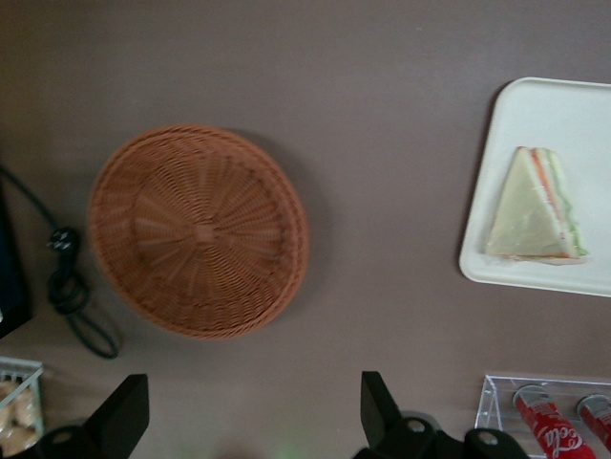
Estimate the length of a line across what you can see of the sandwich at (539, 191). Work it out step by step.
Physical span ≈ 14.5 cm
Endpoints: (535, 259), (542, 148)
Apparent span = √((542 − 535)² + (259 − 148)²) = 111 px
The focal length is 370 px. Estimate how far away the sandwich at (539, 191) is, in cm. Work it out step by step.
Distance = focal length × physical span ÷ apparent span = 370 × 14.5 ÷ 111 = 48.3 cm
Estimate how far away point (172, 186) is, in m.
0.51
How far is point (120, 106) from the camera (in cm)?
49.1
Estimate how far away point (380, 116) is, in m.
0.47
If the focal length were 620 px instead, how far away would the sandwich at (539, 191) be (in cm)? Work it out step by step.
Distance = focal length × physical span ÷ apparent span = 620 × 14.5 ÷ 111 = 81.0 cm
